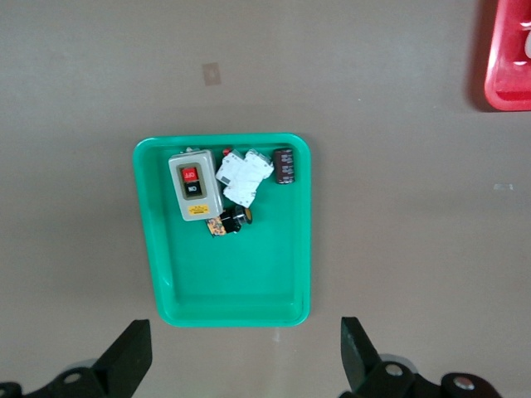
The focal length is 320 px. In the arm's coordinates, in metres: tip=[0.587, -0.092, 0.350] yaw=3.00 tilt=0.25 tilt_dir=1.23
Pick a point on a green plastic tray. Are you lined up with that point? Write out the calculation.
Green plastic tray: at (246, 278)
Where the gripper would land: (271, 172)
Gap right in the image ≈ -0.048 m
Gap up in the image ≈ -0.197 m
Image right, in the arm's axes = (cos(yaw), sin(yaw)) = (cos(3.00), sin(3.00)) = (-0.990, 0.141)
Image up, in the arm's axes = (-sin(yaw), cos(yaw)) = (-0.141, -0.990)
Move = gap right × image right + gap up × image up = -0.048 × (-0.990, 0.141) + (-0.197) × (-0.141, -0.990) = (0.075, 0.188) m
Target = tip + move = (0.587, -0.092) + (0.075, 0.188) = (0.662, 0.096) m
Length of the move = √(0.075² + 0.188²) = 0.202 m
Lined up (within 0.02 m)? 0.202 ≥ 0.02, so no
